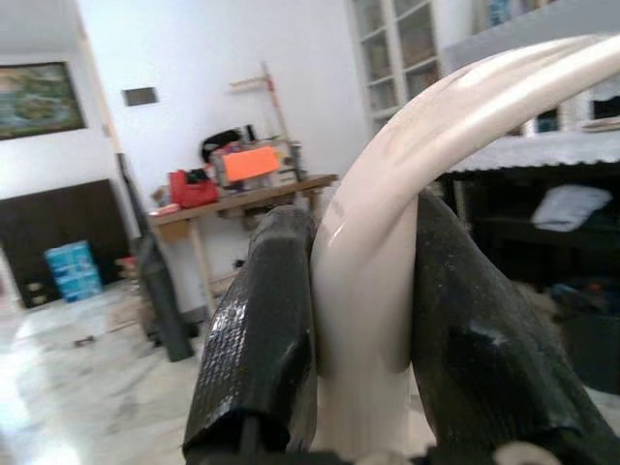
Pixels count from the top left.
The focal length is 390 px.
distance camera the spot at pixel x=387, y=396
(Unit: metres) 0.079 m
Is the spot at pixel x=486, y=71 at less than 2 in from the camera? no
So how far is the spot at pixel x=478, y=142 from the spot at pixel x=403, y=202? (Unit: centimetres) 1.5 cm
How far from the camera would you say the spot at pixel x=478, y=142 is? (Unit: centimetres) 6.1 cm
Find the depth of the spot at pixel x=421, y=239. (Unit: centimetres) 7.0 cm
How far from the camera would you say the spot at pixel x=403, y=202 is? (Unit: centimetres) 6.1 cm
